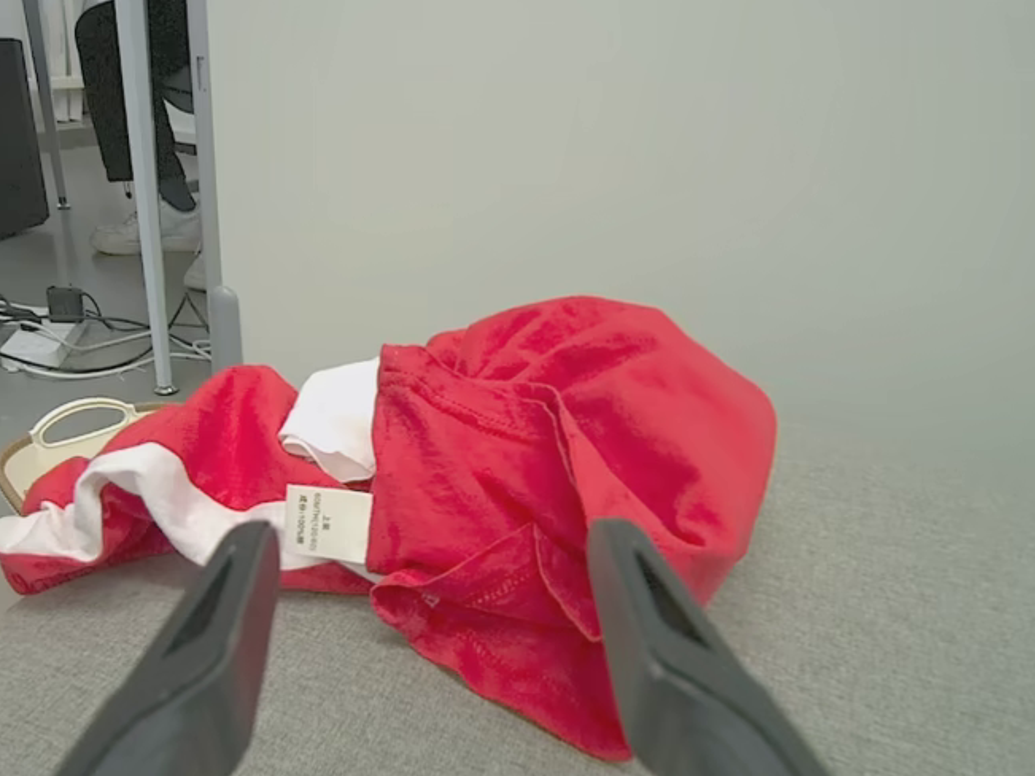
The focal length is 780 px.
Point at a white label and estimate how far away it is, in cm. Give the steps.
Pixel: (321, 509)
Endpoints: (287, 520), (367, 528)
Size in pixels = √((367 - 287)² + (528 - 520)²) = 80 px
Actual size ≈ 2.9 cm
Distance = focal length × actual size / size in pixels = 780 × 2.9 / 80 = 28.3 cm
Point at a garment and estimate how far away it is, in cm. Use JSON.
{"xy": [569, 441], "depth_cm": 25.1}
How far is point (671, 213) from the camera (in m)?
0.743
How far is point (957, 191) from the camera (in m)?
0.647
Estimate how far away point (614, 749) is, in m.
0.231
